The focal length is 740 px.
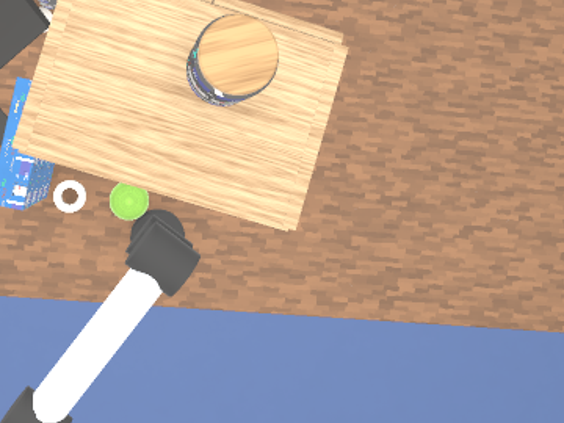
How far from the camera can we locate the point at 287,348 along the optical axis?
2310 millimetres

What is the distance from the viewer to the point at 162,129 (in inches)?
33.52

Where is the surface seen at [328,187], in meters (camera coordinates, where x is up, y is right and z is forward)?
(0.050, 0.089, 1.486)

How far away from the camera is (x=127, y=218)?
1.367 metres

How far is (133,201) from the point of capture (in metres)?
1.350

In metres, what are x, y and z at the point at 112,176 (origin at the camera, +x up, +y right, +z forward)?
(0.041, -0.198, 0.845)

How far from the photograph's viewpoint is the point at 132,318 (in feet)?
3.649

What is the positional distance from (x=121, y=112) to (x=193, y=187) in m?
0.122

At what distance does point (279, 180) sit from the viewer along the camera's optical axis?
883mm

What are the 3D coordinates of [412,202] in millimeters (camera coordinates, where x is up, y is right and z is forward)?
(21, 259, 1522)

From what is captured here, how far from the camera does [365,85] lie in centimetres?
148.3

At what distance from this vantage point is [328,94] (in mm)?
884

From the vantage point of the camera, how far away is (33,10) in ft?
3.463
